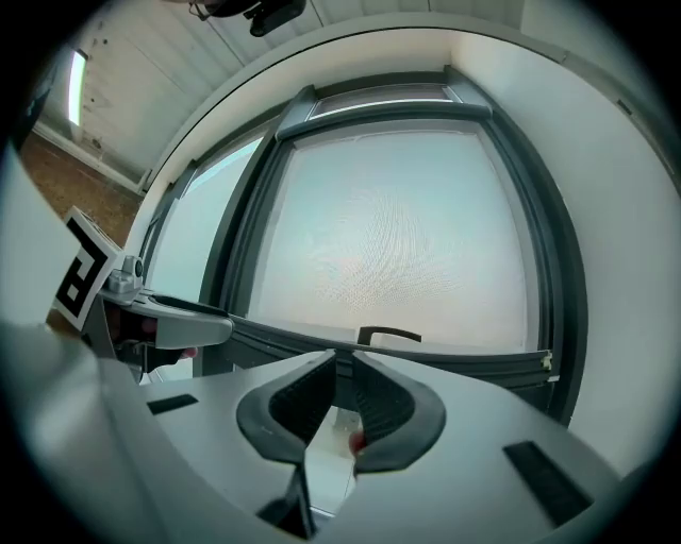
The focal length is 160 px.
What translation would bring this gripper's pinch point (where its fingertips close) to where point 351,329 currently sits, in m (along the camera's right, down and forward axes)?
(0.024, 0.078, 0.251)

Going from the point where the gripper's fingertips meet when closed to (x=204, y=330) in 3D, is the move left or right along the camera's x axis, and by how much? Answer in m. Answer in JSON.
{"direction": "left", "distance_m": 0.114}

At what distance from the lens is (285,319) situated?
0.417 m

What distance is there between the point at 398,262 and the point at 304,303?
10.11 inches

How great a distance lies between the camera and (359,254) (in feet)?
1.312

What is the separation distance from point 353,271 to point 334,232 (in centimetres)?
13.0

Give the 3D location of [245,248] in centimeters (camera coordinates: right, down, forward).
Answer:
(-30.8, -7.8, 45.2)

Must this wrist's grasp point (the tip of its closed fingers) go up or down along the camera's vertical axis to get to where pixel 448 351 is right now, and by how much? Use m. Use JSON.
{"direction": "down", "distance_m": 0.112}

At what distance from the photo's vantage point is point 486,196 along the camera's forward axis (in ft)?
1.090

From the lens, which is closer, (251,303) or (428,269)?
(428,269)

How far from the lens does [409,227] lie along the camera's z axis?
378 mm

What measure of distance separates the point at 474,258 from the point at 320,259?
382mm

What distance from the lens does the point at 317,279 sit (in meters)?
0.416

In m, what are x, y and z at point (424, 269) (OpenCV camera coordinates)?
(0.181, -0.008, 0.344)

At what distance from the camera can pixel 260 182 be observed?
491 millimetres

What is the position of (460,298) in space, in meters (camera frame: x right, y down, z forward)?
(0.252, 0.055, 0.304)

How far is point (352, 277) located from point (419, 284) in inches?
6.16

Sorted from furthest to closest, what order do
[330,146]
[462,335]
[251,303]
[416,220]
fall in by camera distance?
[330,146]
[251,303]
[416,220]
[462,335]

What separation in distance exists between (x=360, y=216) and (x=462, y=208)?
0.276 meters

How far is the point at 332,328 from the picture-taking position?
372 millimetres

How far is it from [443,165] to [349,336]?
0.562m

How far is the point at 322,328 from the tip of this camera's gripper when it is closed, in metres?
0.289

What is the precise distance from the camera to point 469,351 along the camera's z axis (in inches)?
10.61

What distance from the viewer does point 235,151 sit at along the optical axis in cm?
89.1

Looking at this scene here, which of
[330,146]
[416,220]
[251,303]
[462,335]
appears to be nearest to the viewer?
[462,335]

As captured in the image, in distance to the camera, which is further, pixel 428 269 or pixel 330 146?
pixel 330 146

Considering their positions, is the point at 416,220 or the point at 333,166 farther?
the point at 333,166
